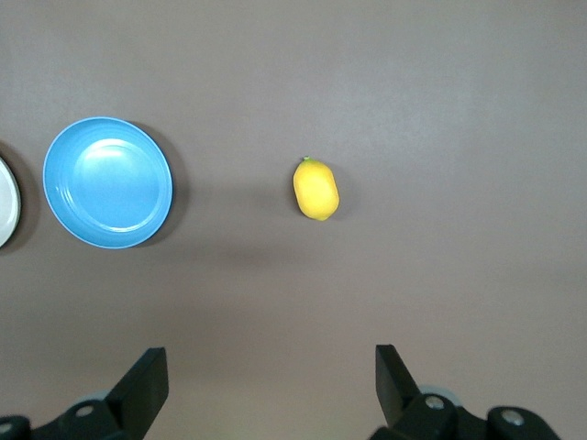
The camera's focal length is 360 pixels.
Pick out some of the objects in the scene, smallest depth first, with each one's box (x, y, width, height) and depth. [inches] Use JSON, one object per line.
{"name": "yellow lemon", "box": [294, 157, 45, 64], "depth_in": 18.7}
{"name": "blue plate", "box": [43, 117, 129, 131], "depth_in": 21.3}
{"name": "white plate", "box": [0, 158, 20, 89], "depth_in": 21.5}

